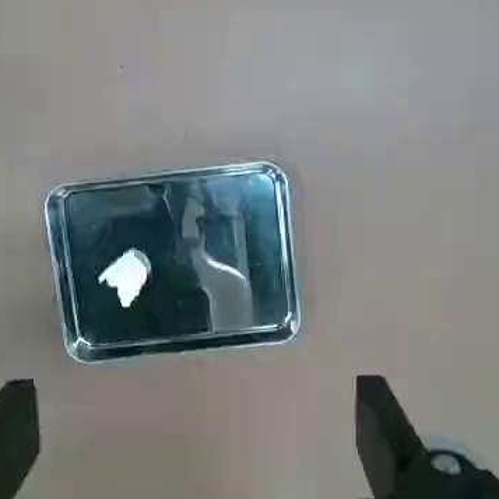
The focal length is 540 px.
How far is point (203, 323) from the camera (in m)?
0.610
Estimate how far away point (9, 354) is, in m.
0.618
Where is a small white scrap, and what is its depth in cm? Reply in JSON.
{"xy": [125, 273], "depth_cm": 60.4}
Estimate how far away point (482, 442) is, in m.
0.630
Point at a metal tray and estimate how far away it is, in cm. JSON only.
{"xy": [172, 257], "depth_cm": 60.2}
